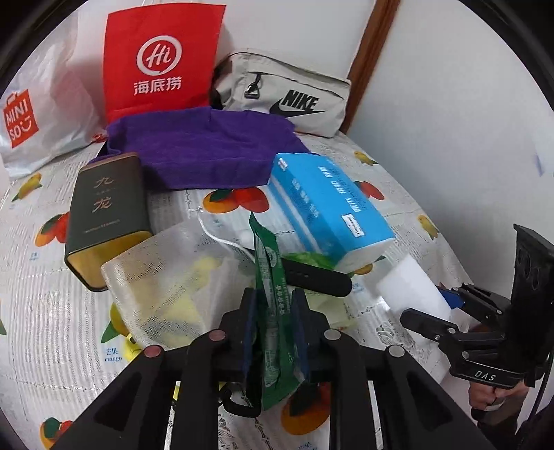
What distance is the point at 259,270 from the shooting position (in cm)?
12.2

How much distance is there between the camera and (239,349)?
2.77 inches

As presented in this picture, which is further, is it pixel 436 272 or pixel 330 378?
pixel 436 272

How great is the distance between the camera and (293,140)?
0.354 meters

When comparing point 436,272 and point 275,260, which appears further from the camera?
point 436,272

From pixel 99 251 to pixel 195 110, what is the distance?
0.341 meters

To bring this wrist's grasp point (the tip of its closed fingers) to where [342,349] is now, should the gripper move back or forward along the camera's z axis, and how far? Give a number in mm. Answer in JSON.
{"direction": "back", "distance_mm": 64}

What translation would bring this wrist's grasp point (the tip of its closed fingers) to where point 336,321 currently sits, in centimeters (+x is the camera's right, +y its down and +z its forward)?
(5.0, 2.9, 2.3)

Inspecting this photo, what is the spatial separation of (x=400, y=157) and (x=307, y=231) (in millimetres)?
555

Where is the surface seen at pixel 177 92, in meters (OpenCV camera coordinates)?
(-0.190, -0.294, 0.314)

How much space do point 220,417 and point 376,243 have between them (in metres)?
0.207

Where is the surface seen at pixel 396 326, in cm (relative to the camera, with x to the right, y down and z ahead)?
(14.2, 9.9, 19.9)

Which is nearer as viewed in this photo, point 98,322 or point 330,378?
point 330,378

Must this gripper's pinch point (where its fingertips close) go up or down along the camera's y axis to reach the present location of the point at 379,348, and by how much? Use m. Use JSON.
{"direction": "down", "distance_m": 0.077}

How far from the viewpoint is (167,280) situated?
0.407 ft

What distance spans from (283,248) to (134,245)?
0.500 feet

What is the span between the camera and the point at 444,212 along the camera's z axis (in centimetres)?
46.9

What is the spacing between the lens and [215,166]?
243 millimetres

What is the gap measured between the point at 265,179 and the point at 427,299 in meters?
0.241

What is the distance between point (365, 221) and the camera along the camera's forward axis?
0.672ft

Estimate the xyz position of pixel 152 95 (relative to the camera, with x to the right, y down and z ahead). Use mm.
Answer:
(-235, -282, 294)

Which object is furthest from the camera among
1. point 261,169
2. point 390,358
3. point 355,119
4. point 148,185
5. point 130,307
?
point 355,119

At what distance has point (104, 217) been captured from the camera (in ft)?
0.409

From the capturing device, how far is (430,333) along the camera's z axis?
12.4 cm

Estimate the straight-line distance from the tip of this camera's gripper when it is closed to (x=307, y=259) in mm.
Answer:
59

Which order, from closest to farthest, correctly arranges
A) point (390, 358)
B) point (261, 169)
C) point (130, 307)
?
point (390, 358) < point (130, 307) < point (261, 169)

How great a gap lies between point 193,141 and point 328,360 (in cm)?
36.1
